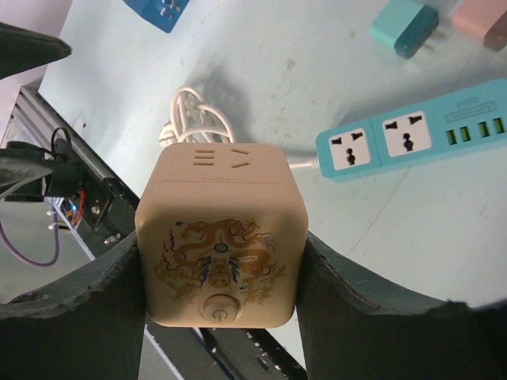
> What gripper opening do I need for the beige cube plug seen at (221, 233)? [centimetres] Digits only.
5.4
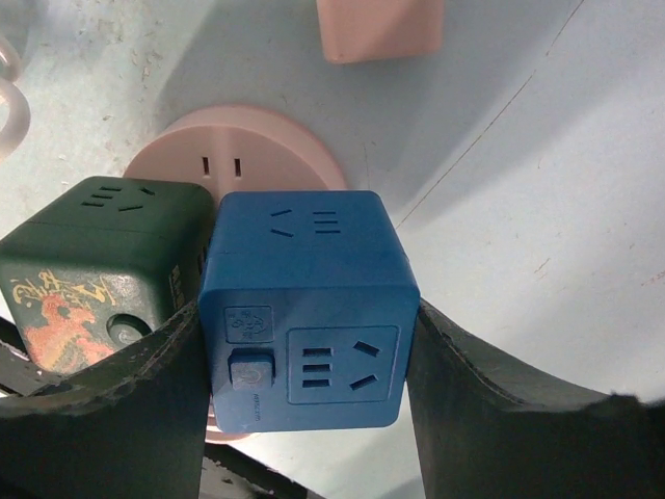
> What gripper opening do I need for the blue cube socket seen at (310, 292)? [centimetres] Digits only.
5.7
